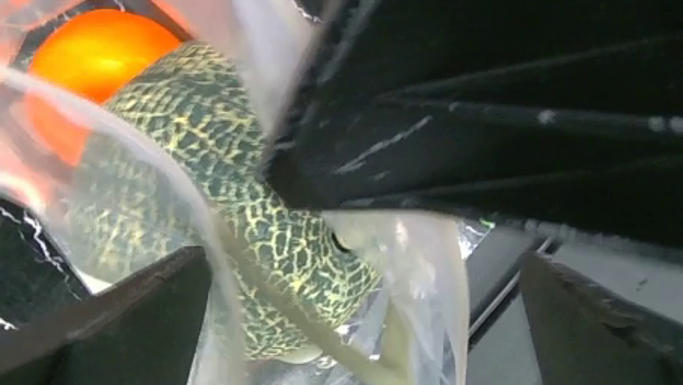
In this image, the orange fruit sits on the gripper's left.
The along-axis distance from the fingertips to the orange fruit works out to 13 centimetres.
